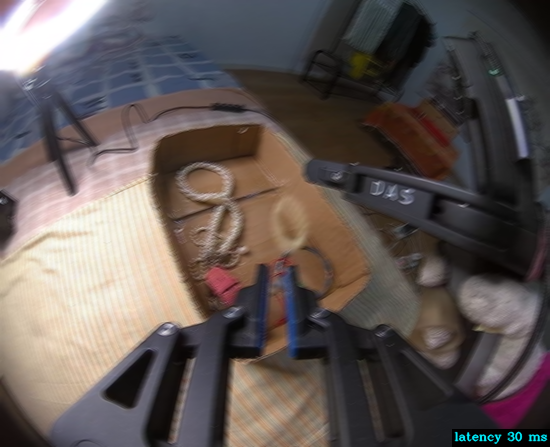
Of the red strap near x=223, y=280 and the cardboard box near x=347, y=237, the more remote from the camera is the cardboard box.
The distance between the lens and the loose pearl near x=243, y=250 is 23.9 centimetres.
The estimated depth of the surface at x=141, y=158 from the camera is 27.5 centimetres.
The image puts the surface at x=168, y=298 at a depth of 18.8 centimetres.
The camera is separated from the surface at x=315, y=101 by 144.0 centimetres.
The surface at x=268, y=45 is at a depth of 137.5 centimetres.
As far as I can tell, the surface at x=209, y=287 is 18.1 centimetres from the camera.
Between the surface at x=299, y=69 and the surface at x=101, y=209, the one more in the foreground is the surface at x=101, y=209.
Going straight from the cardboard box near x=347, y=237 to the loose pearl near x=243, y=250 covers 12.1 centimetres.
